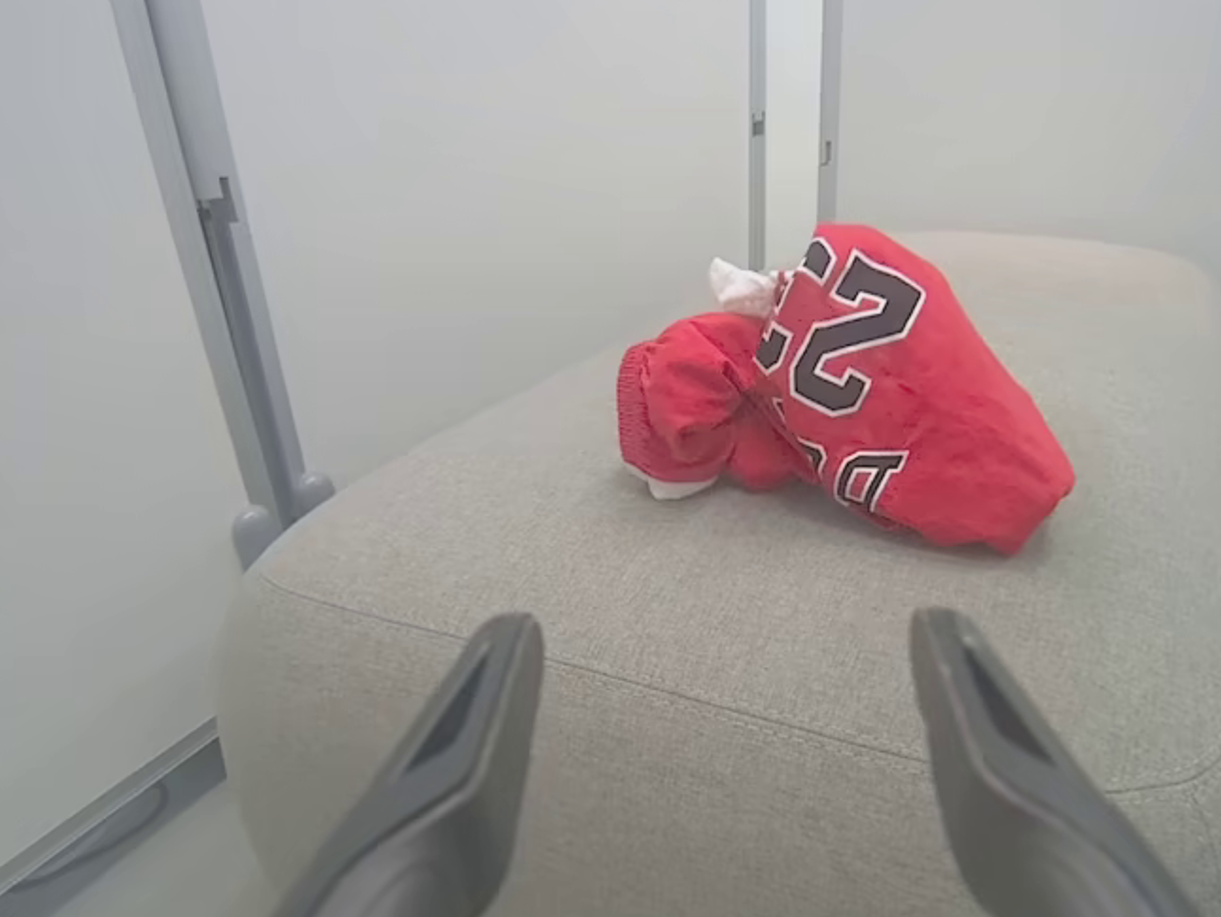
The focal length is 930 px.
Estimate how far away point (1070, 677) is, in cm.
37.3
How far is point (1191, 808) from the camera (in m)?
0.343
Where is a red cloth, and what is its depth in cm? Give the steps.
Location: (855, 396)
Edges: (666, 331), (1040, 417)
Size in the image = √((1040 − 666)² + (417 − 331)²) = 384 px
Actual size ≈ 18.3 cm
Depth = focal length × actual size / size in the image = 930 × 18.3 / 384 = 44.3 cm
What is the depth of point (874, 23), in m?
1.322
